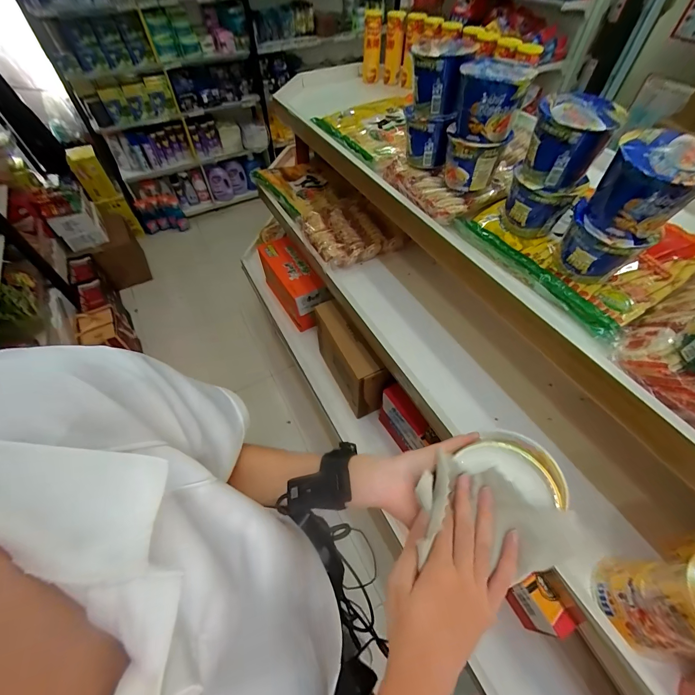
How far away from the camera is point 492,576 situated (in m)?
0.315

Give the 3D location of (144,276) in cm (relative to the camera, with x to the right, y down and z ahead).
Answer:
(-150.3, -52.6, 243.4)

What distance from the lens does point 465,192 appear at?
741mm

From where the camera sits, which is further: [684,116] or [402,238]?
[684,116]

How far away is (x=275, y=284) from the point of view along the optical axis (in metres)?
1.715

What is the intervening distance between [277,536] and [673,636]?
24.26 inches

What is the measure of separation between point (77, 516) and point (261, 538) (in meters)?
0.189

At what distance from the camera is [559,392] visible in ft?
2.839

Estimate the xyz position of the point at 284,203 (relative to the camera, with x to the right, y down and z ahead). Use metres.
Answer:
(-0.257, -0.589, 1.344)

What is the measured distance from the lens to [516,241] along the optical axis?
2.209ft

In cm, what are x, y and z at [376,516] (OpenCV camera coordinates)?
(9.1, 53.9, 104.3)

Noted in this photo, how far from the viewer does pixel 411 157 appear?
2.581 feet

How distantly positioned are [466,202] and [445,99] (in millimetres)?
207

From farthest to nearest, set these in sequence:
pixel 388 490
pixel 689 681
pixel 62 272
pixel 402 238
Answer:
pixel 62 272 → pixel 402 238 → pixel 689 681 → pixel 388 490

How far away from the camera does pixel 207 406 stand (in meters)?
0.348

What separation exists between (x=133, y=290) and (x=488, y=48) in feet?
8.080

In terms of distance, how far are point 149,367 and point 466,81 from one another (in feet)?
2.228

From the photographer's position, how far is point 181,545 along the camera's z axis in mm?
219

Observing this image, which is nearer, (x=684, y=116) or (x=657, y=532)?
(x=657, y=532)

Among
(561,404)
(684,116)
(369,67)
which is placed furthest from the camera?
(684,116)

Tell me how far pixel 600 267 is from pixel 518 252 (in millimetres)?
136

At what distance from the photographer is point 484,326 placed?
100.9 cm

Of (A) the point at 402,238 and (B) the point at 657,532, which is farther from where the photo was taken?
(A) the point at 402,238
